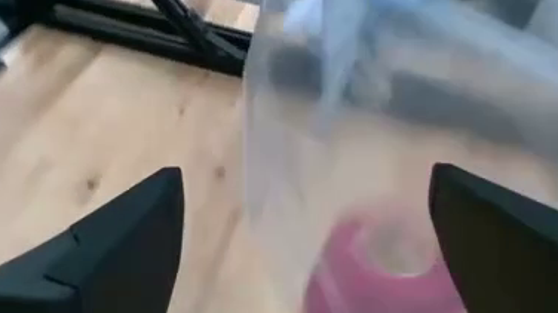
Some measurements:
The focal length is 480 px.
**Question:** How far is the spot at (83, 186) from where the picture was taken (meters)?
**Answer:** That's 0.42 m.

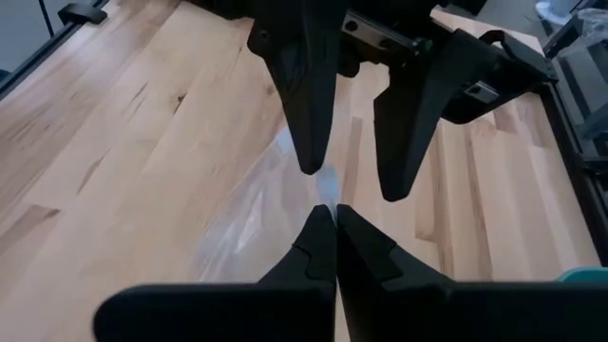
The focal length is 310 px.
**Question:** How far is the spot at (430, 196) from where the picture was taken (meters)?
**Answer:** That's 0.37 m.

